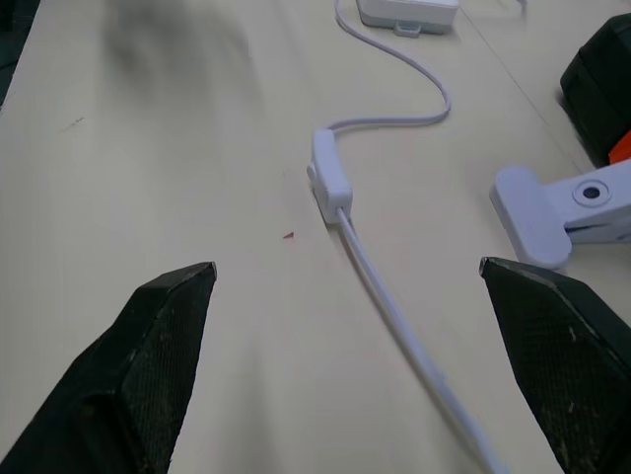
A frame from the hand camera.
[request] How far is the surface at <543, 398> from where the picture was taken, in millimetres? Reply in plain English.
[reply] Approximately 75 mm.
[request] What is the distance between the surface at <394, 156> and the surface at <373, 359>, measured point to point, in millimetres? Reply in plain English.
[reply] Just about 143 mm.
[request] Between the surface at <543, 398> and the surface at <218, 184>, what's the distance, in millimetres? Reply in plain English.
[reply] Roughly 196 mm in a straight line.
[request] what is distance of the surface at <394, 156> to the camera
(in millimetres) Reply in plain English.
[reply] Approximately 267 mm.
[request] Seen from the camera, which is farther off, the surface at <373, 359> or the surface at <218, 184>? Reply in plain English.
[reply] The surface at <218, 184> is deeper.
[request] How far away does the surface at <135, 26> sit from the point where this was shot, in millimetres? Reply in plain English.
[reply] The surface at <135, 26> sits about 307 mm away.
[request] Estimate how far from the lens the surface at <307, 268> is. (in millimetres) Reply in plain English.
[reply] Depth: 209 mm.
